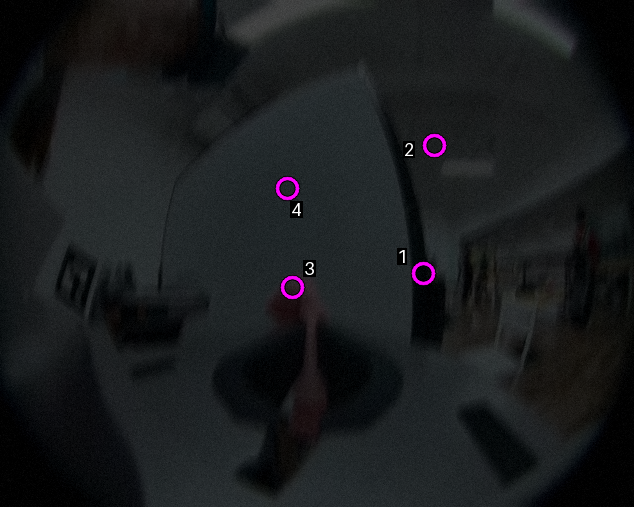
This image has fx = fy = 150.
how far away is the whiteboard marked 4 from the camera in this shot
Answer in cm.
28.2
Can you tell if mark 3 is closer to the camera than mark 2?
Yes
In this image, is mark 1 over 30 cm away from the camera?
No
